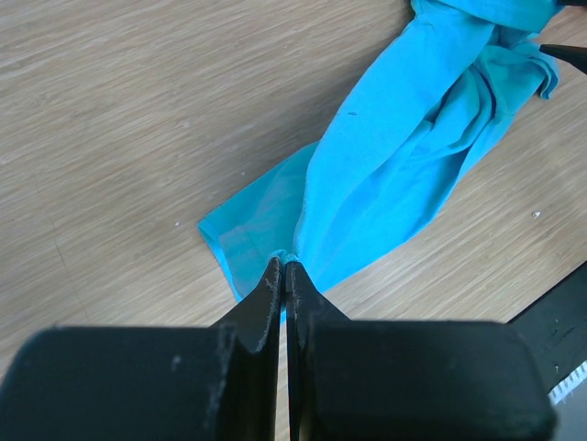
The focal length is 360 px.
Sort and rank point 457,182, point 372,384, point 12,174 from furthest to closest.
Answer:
point 457,182
point 12,174
point 372,384

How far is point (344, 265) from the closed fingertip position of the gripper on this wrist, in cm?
24.3

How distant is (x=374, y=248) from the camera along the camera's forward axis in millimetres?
395

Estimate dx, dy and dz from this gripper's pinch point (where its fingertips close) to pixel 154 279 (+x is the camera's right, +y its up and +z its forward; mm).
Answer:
(-130, -36, 192)

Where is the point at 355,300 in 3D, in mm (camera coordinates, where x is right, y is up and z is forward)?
(67, -85, 393)

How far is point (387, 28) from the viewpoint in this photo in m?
0.41

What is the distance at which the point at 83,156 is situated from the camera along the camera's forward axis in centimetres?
32.8

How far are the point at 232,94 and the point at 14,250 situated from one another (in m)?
0.24

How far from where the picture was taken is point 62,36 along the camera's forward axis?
0.33 metres

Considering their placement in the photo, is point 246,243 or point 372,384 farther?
point 246,243

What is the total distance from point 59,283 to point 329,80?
1.092 feet

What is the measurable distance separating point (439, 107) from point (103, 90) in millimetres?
340

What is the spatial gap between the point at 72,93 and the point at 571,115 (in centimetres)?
59.4

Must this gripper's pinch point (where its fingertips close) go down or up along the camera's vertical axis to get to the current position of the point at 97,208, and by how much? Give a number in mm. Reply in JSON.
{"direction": "up", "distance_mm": 32}

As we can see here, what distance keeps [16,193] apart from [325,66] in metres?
0.32

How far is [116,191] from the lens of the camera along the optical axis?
334 mm

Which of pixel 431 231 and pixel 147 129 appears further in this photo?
pixel 431 231

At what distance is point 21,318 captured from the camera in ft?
1.03

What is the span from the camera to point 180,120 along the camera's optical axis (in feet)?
1.15

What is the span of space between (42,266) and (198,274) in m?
0.14

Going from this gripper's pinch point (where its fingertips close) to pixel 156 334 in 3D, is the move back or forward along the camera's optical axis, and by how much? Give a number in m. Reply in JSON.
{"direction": "back", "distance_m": 0.116}

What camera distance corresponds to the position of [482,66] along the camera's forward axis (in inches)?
15.90

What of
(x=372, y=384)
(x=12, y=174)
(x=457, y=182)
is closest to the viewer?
(x=372, y=384)

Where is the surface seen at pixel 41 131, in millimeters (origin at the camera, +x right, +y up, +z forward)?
(-227, 81, 319)

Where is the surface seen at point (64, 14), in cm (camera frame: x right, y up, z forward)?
(-21.0, 19.0, 32.6)

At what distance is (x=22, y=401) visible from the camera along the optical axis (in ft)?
0.10

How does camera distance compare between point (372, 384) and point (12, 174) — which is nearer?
point (372, 384)
